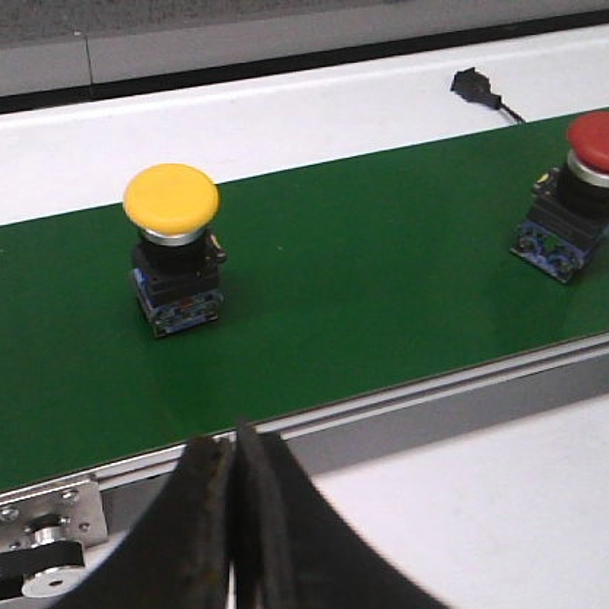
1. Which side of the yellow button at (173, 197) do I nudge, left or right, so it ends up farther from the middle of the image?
Right
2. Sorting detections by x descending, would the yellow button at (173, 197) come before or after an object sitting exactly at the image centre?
After
